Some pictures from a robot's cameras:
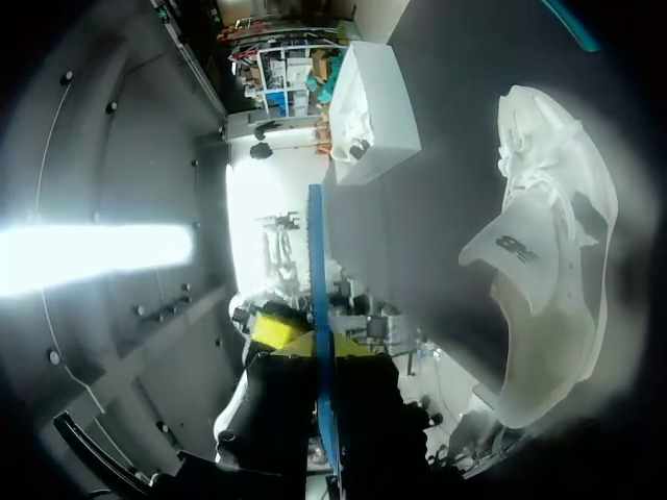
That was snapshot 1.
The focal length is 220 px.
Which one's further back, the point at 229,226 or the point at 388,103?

point at 229,226

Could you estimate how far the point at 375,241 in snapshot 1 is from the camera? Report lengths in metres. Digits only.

0.72

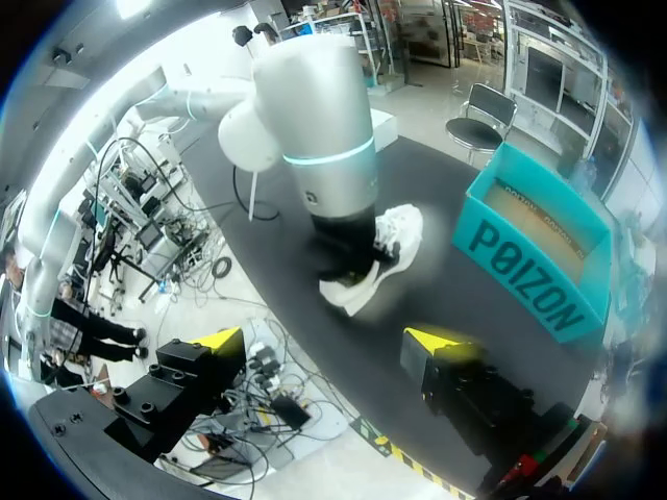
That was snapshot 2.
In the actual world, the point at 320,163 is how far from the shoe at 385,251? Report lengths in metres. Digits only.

0.18

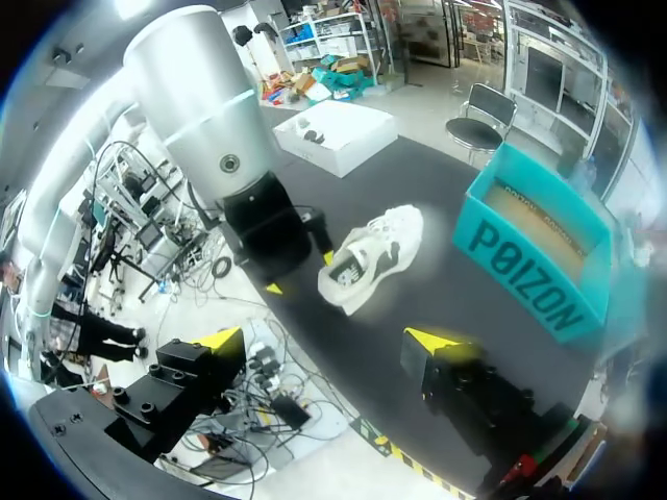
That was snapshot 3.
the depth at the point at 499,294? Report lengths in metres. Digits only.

0.36

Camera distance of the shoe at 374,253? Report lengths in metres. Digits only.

0.40

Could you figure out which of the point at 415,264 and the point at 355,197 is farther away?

point at 355,197

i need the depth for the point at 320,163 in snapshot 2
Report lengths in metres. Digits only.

0.19

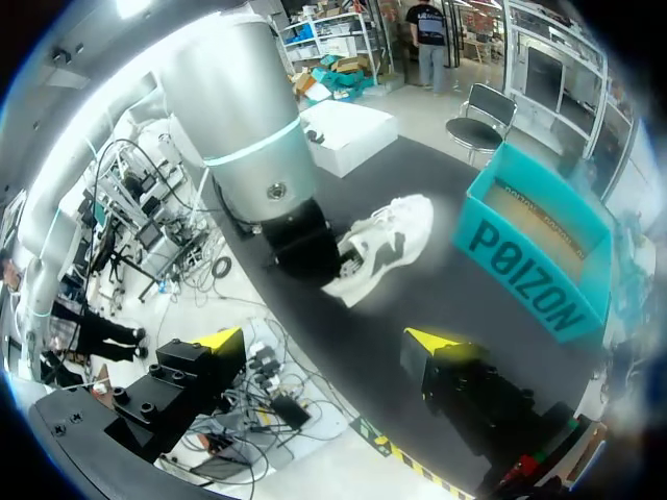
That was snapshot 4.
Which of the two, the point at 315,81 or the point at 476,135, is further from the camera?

point at 315,81

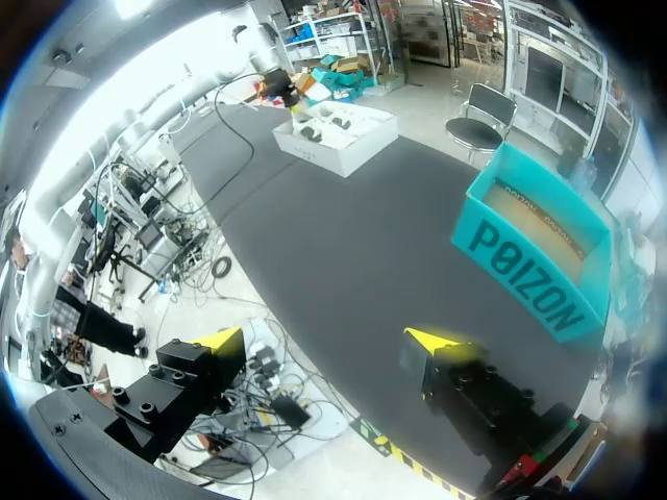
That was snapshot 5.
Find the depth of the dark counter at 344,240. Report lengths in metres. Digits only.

0.53

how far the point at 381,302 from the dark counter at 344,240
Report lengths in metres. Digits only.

0.18

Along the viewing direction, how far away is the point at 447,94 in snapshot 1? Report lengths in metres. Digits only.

0.24

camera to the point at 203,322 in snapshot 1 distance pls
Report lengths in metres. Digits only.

3.30

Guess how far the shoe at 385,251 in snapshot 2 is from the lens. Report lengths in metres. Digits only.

0.32

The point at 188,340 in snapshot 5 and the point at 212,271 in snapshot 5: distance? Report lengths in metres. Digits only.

0.60

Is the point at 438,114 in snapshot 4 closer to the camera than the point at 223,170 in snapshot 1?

yes

